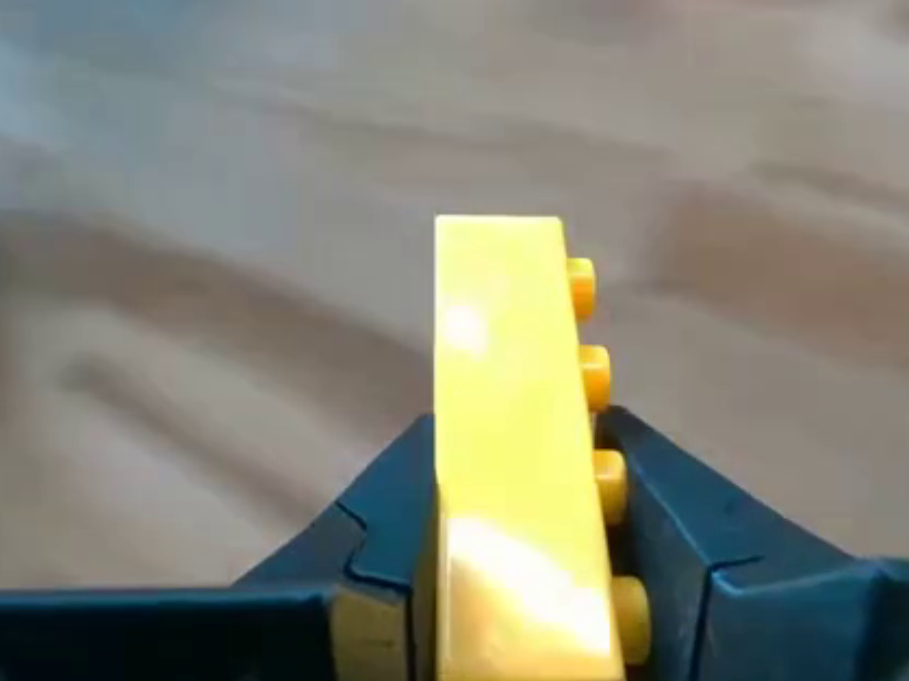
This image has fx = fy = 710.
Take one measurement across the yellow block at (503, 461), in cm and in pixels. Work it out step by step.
Real span ≈ 1.9 cm
Edges: (437, 463), (591, 460)
Span in the image = √((591 − 437)² + (463 − 460)²) = 154 px
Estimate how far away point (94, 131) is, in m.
0.34
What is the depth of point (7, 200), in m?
0.37
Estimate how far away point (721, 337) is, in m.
0.21
